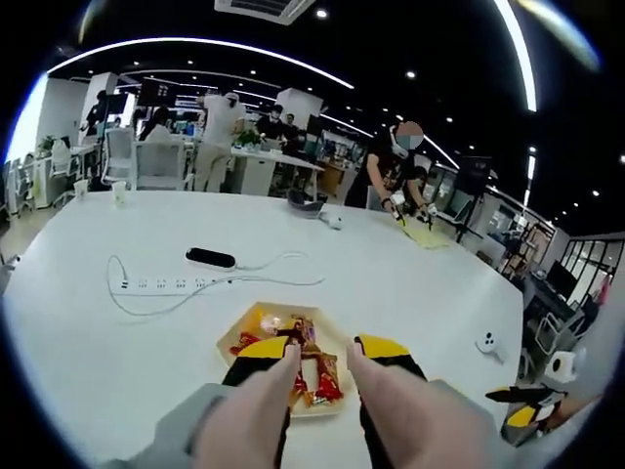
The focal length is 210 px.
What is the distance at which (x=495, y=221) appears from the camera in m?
4.124

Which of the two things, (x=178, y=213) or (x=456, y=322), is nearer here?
(x=456, y=322)

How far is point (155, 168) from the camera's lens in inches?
44.80

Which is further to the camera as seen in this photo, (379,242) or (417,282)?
(379,242)

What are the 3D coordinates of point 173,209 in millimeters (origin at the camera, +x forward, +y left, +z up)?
(571, 497, 105)

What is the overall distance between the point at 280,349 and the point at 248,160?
8.802 feet

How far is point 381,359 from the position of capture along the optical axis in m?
0.077

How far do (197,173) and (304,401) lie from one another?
7.315 feet

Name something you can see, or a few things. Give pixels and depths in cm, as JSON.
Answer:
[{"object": "white table", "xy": [411, 284], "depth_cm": 60.2}, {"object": "white power strip", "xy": [161, 286], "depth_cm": 30.0}]

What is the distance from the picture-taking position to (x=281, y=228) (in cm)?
69.4

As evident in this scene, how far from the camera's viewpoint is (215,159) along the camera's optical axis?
1889mm

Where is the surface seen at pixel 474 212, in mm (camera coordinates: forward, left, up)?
(1503, -1419, 256)

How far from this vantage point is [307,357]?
0.919ft

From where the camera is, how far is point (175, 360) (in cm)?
20.1

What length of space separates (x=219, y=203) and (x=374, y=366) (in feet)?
2.589

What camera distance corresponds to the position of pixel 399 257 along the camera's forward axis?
0.769 m

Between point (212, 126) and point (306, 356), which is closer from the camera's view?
point (306, 356)

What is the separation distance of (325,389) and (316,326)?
13.1 centimetres
